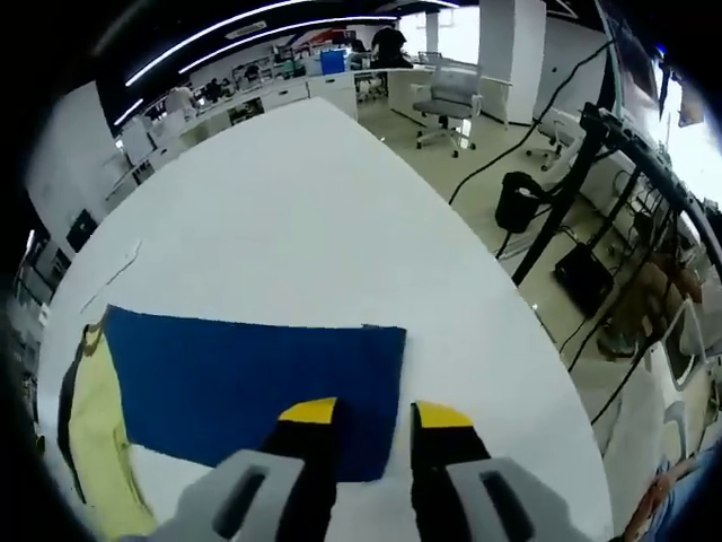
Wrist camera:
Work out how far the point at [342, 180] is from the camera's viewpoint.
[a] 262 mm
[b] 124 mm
a

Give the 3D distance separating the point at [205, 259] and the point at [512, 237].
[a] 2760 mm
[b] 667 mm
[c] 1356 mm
c

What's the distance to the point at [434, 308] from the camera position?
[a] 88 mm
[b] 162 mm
b

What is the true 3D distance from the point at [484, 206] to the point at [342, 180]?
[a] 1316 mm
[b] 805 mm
a

